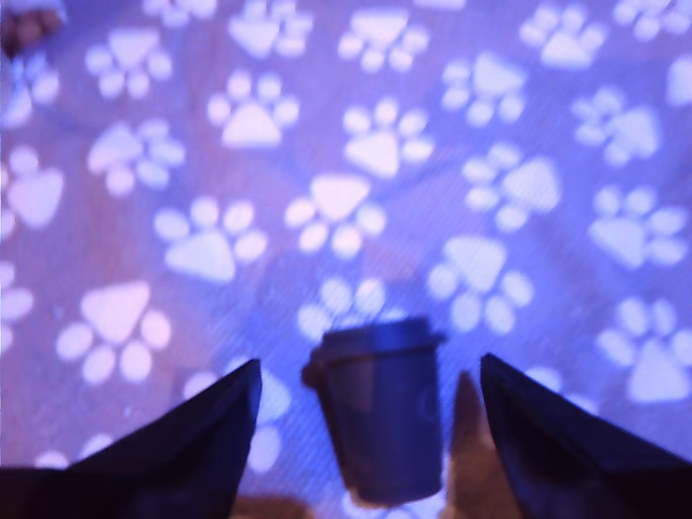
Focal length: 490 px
the coffee capsule @ 378,422 depth value: 115 millimetres
the point at 104,49 depth: 188 millimetres
distance from camera to the point at 666,440: 135 millimetres
camera range to the point at 492,131: 176 millimetres
